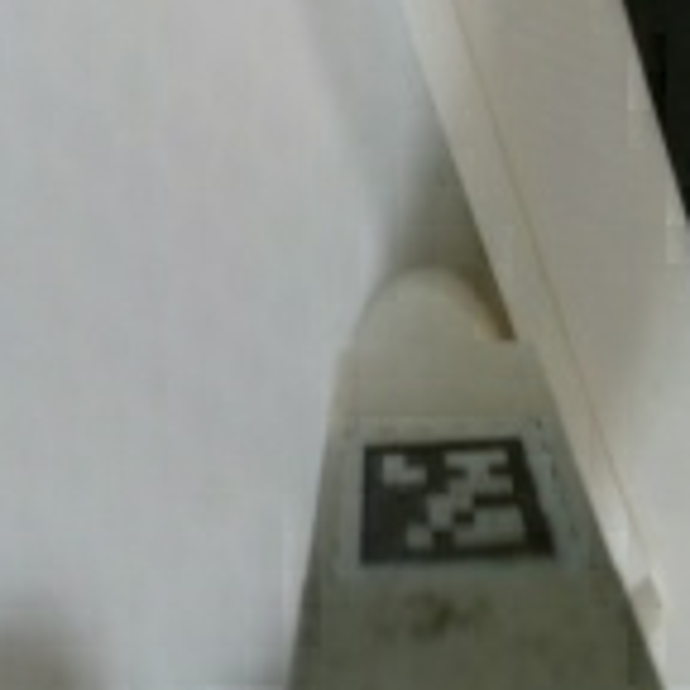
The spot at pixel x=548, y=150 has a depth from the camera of 4.4 inches.
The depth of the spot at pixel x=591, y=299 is 4.6 inches.
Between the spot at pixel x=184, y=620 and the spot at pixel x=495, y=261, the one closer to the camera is the spot at pixel x=495, y=261.
